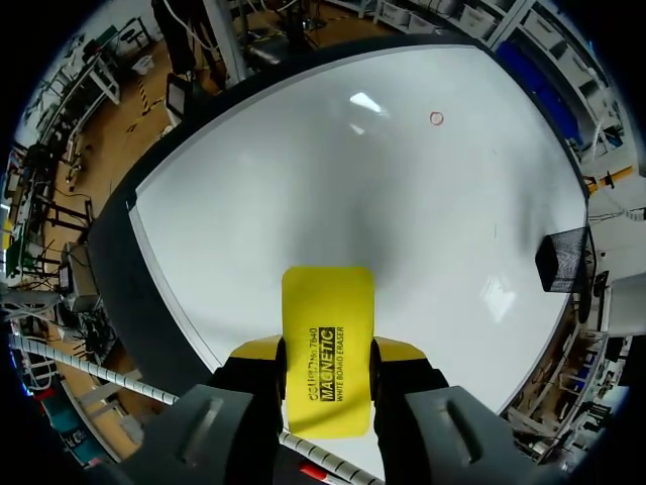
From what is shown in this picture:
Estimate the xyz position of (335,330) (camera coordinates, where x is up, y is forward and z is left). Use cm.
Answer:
(-4.0, 9.6, -0.4)

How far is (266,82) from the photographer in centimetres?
20.9

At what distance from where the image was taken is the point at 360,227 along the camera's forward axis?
192 mm

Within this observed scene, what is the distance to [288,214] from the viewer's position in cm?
19.0

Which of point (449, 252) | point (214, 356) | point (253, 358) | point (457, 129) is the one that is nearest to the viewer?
point (253, 358)

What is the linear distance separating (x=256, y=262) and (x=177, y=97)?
96.6 cm

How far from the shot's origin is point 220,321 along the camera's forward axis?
0.174 m

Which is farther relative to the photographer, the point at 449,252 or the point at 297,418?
the point at 449,252

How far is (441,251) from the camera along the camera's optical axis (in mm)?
194

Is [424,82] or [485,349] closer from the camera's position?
[485,349]

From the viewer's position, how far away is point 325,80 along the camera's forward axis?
21.2 cm

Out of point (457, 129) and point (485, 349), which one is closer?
point (485, 349)

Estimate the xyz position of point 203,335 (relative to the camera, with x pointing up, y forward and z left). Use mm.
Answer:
(-87, 171, 123)

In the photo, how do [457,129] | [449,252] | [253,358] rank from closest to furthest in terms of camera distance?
1. [253,358]
2. [449,252]
3. [457,129]

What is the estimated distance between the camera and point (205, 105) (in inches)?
7.97

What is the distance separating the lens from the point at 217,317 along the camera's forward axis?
0.573ft

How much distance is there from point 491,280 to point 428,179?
0.140 metres

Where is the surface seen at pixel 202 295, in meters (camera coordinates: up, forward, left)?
(-0.046, 0.176, 0.121)

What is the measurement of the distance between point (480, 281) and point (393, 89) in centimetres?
26.5

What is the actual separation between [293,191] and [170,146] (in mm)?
185

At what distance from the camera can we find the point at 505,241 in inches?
7.95

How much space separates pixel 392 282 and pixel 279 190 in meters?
0.135

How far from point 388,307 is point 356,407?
0.112 m
